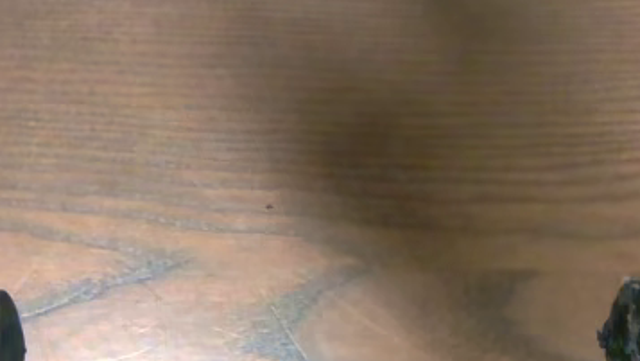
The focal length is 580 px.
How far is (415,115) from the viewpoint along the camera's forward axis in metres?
0.281

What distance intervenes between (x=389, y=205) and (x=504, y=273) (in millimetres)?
60

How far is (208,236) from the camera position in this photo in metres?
0.263

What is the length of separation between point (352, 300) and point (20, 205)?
15.5 centimetres

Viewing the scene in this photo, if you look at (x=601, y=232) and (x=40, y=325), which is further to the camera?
(x=601, y=232)

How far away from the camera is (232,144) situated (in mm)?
271

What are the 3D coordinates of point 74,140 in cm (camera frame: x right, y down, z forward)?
(-11.4, -1.8, 26.5)

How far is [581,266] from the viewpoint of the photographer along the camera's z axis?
10.83 inches

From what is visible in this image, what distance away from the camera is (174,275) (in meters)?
0.259

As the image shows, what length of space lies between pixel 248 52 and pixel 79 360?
157mm

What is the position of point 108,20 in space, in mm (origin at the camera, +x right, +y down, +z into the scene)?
(-104, -78, 276)

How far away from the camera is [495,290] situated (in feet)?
0.886

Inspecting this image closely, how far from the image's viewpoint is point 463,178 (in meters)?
0.278

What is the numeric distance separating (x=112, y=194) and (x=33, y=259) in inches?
1.71

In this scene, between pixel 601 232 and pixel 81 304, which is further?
pixel 601 232

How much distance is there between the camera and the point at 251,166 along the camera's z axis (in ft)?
0.887

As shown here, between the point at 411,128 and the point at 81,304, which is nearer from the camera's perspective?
the point at 81,304

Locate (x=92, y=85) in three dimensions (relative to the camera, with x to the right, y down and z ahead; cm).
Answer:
(-10.8, -4.5, 27.0)

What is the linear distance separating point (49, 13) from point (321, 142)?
147mm

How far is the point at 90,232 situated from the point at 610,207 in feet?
0.794

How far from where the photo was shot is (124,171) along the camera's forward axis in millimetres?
265
